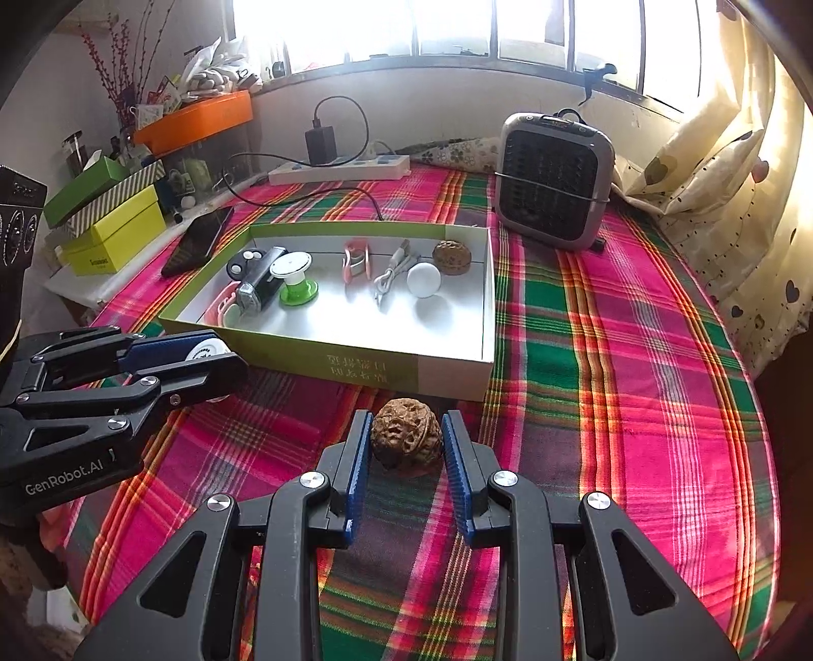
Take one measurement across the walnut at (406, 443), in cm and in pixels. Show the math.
Real span ≈ 2.7 cm
Edge pixels: (406, 397), (406, 471)
Span in pixels = 471 - 397 = 74 px
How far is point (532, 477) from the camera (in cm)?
14.0
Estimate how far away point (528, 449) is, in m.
0.151
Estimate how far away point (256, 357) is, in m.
0.185
